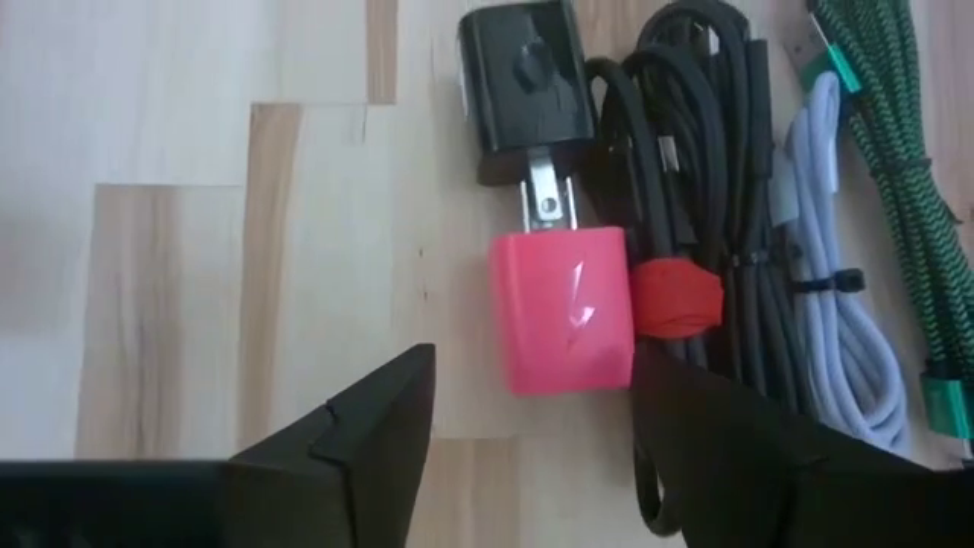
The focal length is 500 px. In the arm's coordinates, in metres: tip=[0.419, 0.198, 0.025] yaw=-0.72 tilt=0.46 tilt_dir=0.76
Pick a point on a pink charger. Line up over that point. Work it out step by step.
Pink charger: pixel (562, 309)
Spot straight below the gripper: (531, 359)
Gap right in the picture ~ 0.007 m
Gap up in the picture ~ 0.012 m
Picture right, in the arm's axes = (cos(yaw), sin(yaw)) = (cos(-0.72), sin(-0.72)) = (0.752, -0.659)
Picture up, in the arm's axes = (-sin(yaw), cos(yaw)) = (0.659, 0.752)
Move = gap right * picture right + gap up * picture up = 0.007 * (0.752, -0.659) + 0.012 * (0.659, 0.752) = (0.013, 0.004) m
Goal = tip + move = (0.419, 0.198) + (0.013, 0.004) = (0.432, 0.202) m
Distance to move = sqrt(0.013**2 + 0.004**2) = 0.014 m
Lined up to begin with (within 0.02 m)? 0.014 < 0.02, so yes
